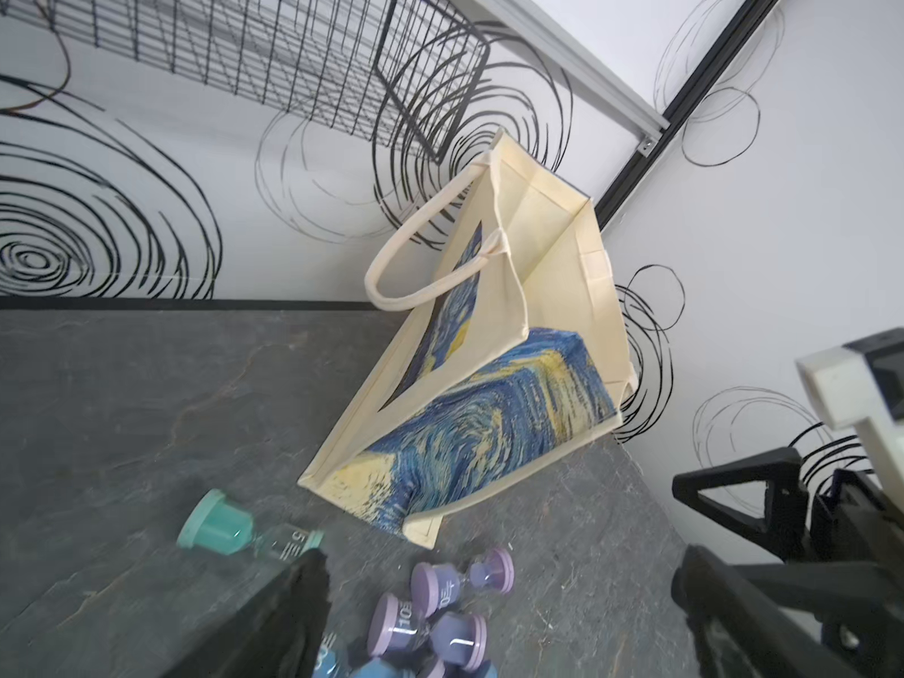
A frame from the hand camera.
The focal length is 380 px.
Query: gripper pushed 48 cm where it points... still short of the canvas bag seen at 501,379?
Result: Nope
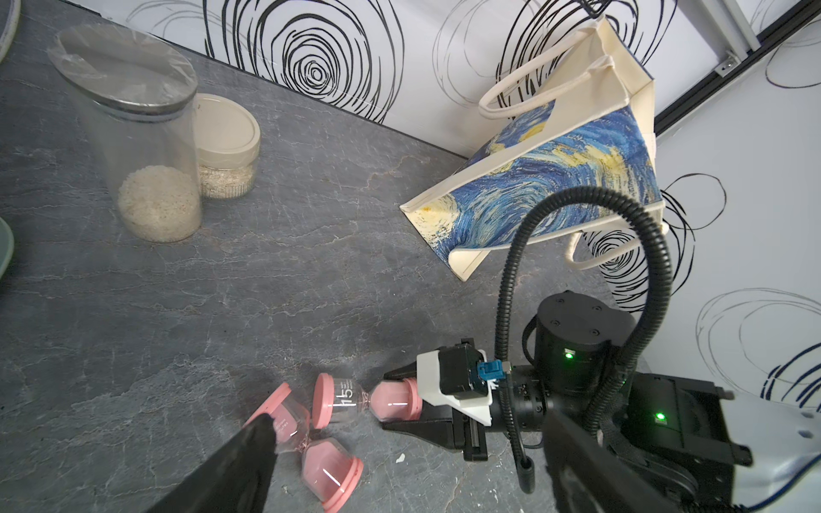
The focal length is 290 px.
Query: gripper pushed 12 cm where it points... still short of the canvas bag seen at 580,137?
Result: Yep
